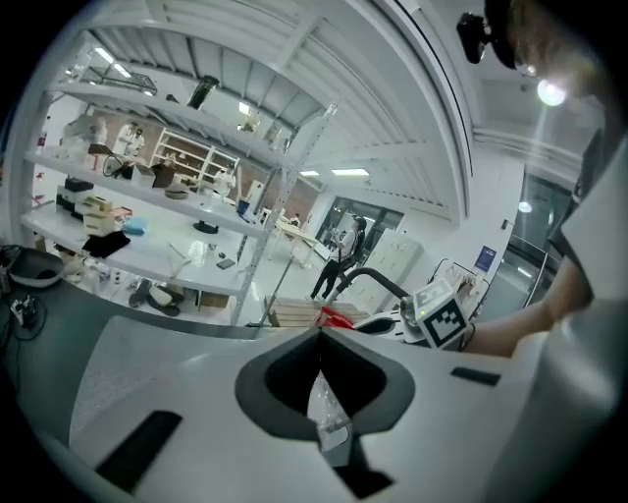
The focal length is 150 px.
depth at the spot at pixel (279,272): 2.80m
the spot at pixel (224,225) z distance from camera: 0.69m
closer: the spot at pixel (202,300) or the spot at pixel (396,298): The spot at pixel (202,300)
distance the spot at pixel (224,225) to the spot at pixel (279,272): 2.19m
